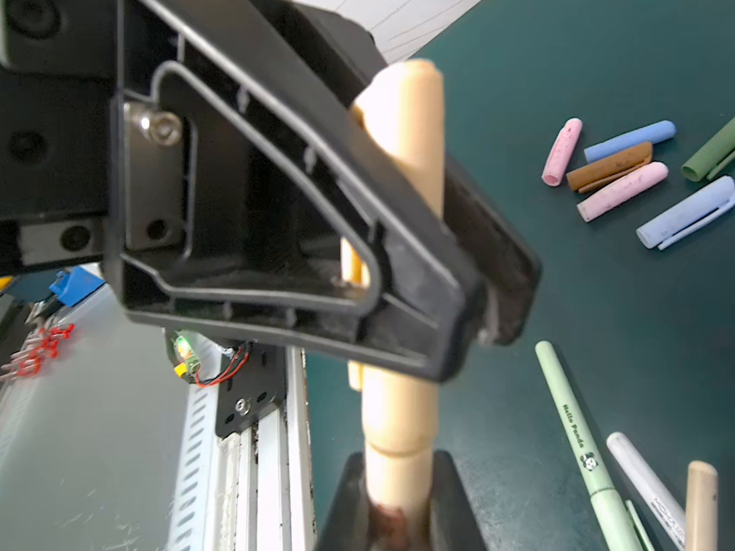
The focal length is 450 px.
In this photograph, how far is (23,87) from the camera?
8.5cm

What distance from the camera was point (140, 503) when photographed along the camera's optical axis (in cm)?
43.3

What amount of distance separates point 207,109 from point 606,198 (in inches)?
10.87

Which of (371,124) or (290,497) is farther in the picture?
(290,497)

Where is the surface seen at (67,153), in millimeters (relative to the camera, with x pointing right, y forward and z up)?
(-62, 97, 24)

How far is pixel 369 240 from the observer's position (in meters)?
0.069

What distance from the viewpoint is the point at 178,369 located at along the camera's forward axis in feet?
1.520

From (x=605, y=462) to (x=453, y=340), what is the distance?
0.213 metres

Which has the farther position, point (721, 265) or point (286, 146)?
point (721, 265)

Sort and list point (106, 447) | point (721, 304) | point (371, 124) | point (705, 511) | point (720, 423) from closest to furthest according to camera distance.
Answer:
point (371, 124), point (705, 511), point (720, 423), point (721, 304), point (106, 447)

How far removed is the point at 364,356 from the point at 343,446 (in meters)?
0.275

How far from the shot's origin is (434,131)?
0.070m

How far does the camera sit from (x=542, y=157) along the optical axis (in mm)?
354

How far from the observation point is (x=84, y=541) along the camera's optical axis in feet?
1.482

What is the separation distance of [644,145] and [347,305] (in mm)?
303

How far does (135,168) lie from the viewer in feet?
0.302

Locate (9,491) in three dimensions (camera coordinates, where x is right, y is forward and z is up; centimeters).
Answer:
(-41.6, 59.5, -23.0)

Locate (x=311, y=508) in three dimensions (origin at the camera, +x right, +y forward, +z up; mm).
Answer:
(-35, 327, -143)

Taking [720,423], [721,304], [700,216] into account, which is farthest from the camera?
[700,216]

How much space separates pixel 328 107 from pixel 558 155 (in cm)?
30.7

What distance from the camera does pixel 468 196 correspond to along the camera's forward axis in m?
0.075

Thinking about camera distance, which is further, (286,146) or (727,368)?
(727,368)

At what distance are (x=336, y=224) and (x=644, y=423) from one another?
8.81 inches
